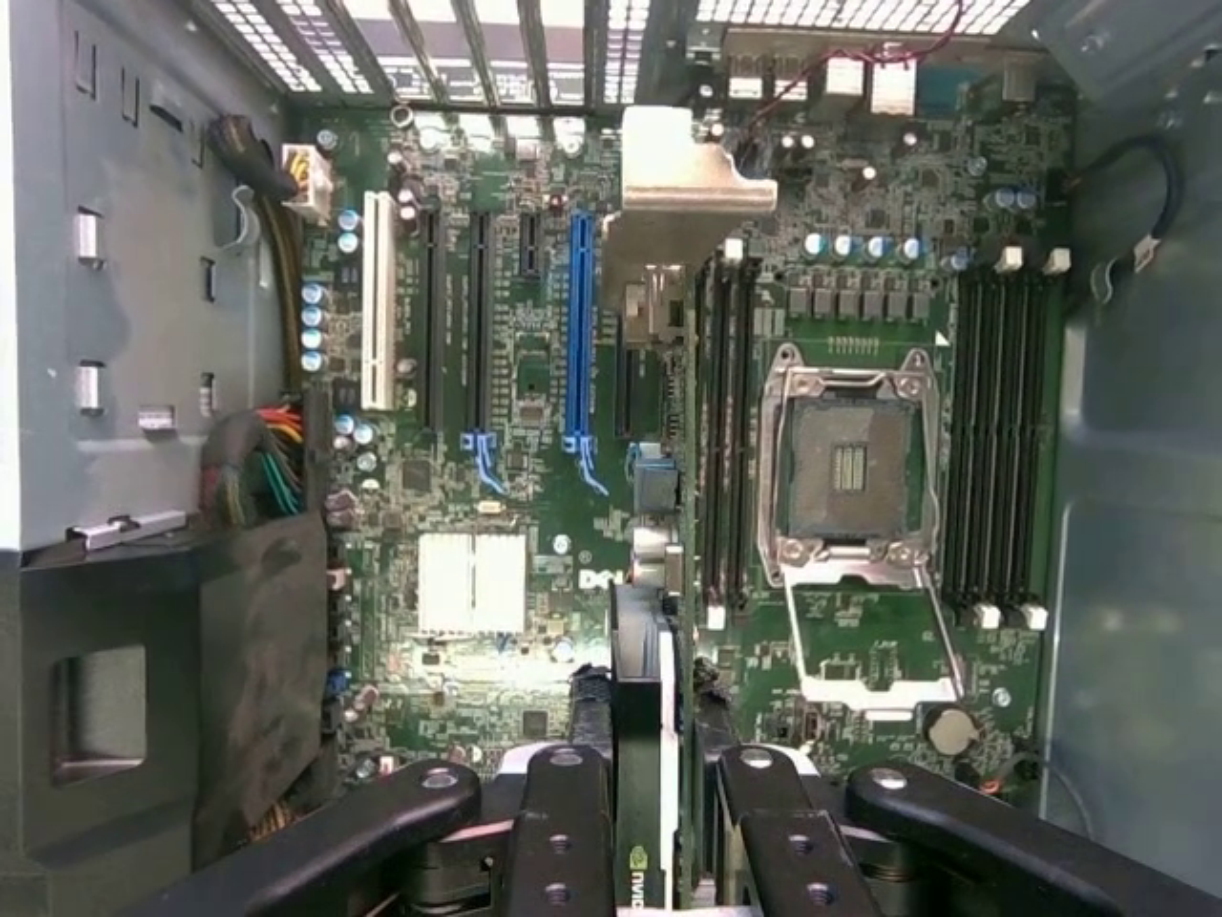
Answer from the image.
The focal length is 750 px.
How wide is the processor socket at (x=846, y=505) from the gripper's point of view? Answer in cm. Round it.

7 centimetres

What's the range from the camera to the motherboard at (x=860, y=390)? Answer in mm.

316 millimetres

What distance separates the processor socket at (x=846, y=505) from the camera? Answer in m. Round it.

0.32 metres

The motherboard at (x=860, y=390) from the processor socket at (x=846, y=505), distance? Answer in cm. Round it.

5 centimetres

